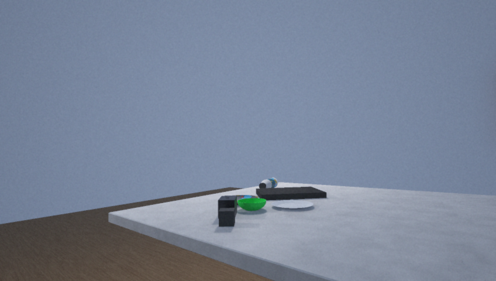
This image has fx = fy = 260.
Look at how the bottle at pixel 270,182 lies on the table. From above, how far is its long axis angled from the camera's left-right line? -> Around 65 deg
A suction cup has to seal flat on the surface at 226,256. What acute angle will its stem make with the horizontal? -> Around 0 deg
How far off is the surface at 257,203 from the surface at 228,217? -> Around 16.0 cm
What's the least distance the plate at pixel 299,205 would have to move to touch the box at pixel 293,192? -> Around 6.0 cm
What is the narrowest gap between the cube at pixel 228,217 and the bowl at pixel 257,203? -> Around 11.1 cm
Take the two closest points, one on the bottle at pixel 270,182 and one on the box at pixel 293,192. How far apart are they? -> Around 3.0 cm
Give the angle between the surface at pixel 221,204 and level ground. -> Around 90 deg
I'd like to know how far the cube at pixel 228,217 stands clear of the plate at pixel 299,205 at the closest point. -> Around 17.9 cm
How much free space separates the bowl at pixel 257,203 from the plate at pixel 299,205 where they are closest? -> Around 2.4 cm
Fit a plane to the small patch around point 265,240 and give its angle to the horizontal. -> Around 0 deg
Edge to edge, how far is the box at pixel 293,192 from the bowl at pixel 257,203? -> Around 10.5 cm
